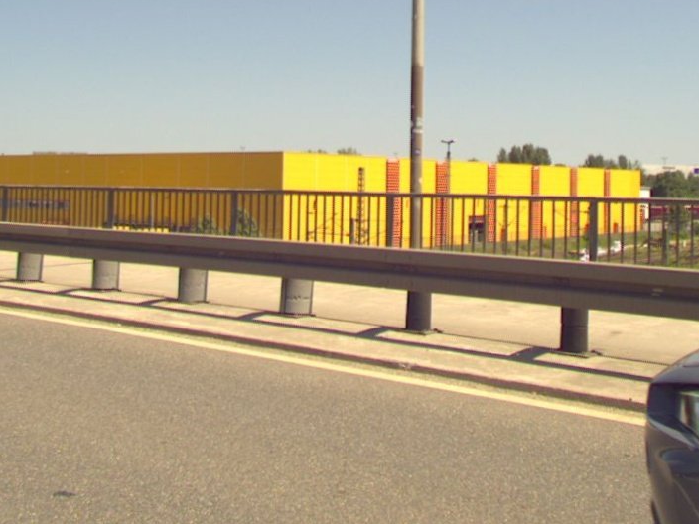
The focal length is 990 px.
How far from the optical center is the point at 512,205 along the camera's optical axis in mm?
10223

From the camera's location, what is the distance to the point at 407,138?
1113cm

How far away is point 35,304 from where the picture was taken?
9963 mm

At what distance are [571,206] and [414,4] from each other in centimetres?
306

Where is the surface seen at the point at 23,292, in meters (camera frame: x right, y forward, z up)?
(-3.47, 10.64, -0.30)

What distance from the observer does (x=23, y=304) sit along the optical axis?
998 centimetres

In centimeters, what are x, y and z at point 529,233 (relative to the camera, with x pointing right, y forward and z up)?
(183, 1006, 29)

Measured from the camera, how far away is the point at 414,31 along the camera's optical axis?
440 inches

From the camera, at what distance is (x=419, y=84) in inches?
441

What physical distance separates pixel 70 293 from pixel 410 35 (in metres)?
4.70

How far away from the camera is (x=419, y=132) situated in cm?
1123

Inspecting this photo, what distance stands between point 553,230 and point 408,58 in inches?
104

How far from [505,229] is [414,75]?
2.19 m

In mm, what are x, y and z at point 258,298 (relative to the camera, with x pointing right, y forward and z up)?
(-925, 10289, -345)

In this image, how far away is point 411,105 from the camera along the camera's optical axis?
37.6 ft

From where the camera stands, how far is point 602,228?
31.8 ft

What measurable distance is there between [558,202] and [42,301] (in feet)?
17.3
